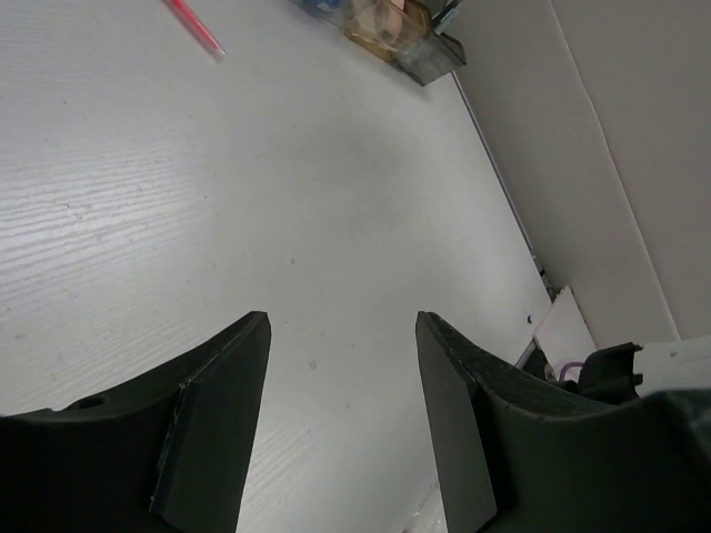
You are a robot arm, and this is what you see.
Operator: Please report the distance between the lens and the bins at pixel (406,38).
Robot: about 49.9 centimeters
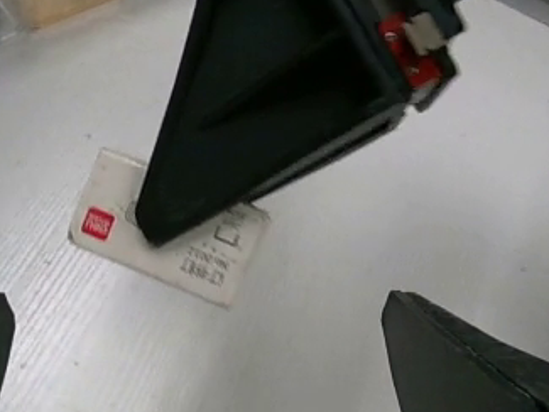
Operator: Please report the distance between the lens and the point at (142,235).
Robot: about 19.3 centimeters
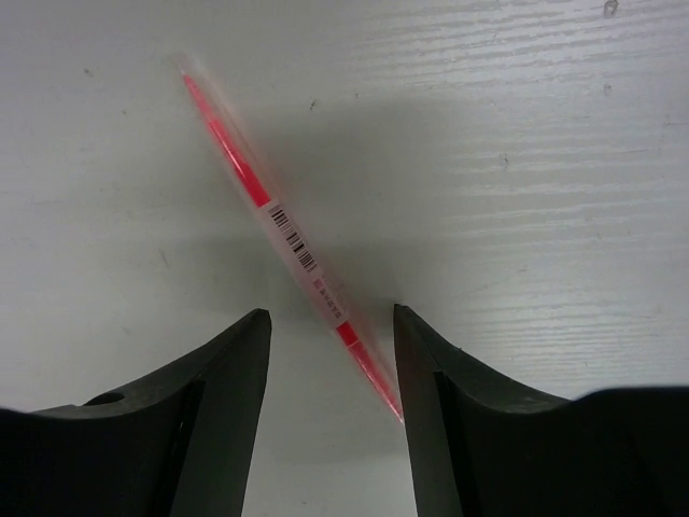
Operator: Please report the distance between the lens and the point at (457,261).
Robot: about 14.5 centimeters
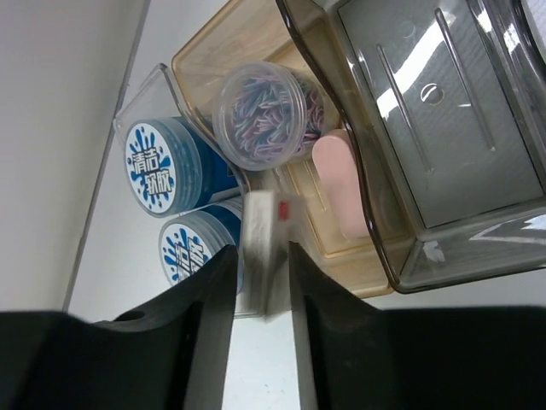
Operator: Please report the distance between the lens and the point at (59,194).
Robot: about 38.6 centimeters
